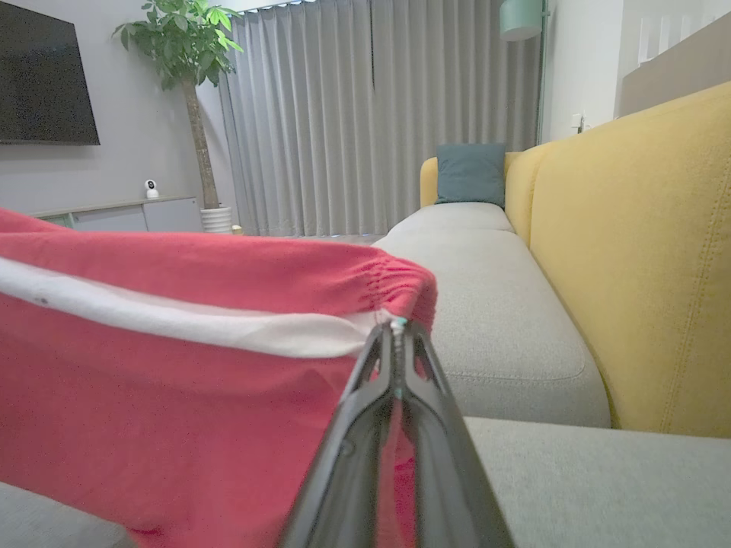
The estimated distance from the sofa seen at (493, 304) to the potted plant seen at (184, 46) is 3.31 m.
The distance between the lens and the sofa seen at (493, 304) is 0.63 m.
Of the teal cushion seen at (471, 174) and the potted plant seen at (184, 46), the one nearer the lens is the teal cushion.
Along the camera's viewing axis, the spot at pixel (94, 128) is 2.59 m out.
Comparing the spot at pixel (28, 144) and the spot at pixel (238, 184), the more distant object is the spot at pixel (238, 184).
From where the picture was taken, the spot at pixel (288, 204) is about 4.02 m away.
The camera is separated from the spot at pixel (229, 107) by 3.94 m.
